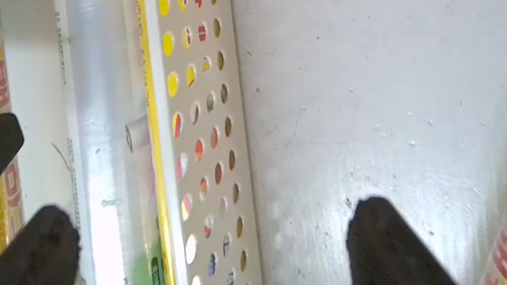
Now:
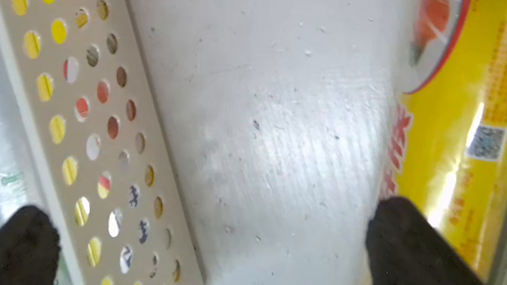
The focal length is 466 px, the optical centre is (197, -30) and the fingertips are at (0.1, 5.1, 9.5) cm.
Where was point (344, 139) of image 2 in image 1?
[439, 237]
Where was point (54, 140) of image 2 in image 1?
[181, 175]
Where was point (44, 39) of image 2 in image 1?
[180, 81]
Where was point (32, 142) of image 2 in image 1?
[167, 174]
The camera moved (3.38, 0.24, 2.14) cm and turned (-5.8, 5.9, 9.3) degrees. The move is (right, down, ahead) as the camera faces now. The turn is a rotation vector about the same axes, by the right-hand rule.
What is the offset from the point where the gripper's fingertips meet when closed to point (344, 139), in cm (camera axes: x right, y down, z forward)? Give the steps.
Same point in image 1: (439, 237)
Lens distortion: small
With the camera's turn undone = (439, 237) rotated by (5.8, -5.9, -9.3) degrees = (404, 133)
Shift in x = 404 - 344 = 60 px
Pixels from centre = 404 - 197 = 207 px
Depth = (focal length * move right - pixels from centre * move ahead) / shift = (466 * 3.38 - 207 * 2.14) / 60 = (1575.08 - 442.98) / 60 = 1132.1 / 60 = 18.9 cm
Right of the camera: about 6.0 cm
Down from the camera: about 6.4 cm
Offset = (right, down, depth) - fingertips = (6.0, 6.4, 18.9) - (0.1, 5.1, 9.5) = (5.9, 1.3, 9.4) cm
Between the fingers? no
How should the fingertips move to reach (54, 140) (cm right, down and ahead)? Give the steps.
Same point in image 1: (181, 175)
Lens distortion: small
With the camera's turn undone = (181, 175) rotated by (5.8, -5.9, -9.3) degrees = (163, 126)
Shift in x = 163 - 54 = 109 px
Pixels from centre = 163 - 197 = -34 px
Depth = (focal length * move right - pixels from centre * move ahead) / shift = (466 * 3.38 - (-34) * 2.14) / 109 = (1575.08 - (-72.76)) / 109 = 1647.84 / 109 = 15.1 cm
Right of the camera: about -4.6 cm
Down from the camera: about 5.1 cm
Offset = (right, down, depth) - fingertips = (-4.6, 5.1, 15.1) - (0.1, 5.1, 9.5) = (-4.7, 0.0, 5.6) cm
Between the fingers? no
